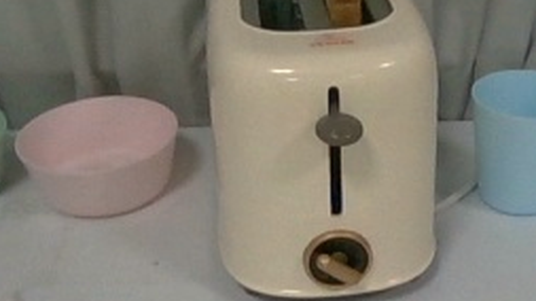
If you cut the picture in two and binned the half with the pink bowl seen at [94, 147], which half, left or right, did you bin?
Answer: left
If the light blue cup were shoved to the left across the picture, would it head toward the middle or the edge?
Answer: the middle
